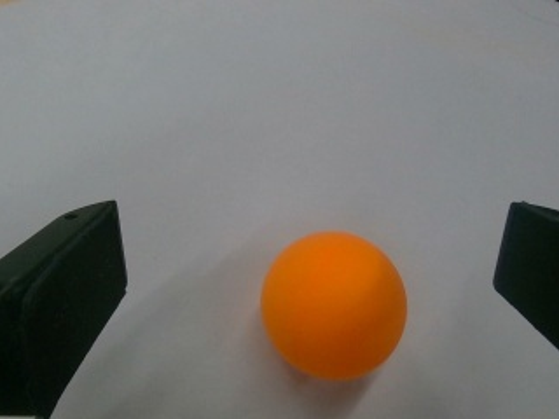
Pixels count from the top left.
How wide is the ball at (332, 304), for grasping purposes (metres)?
~0.038 m
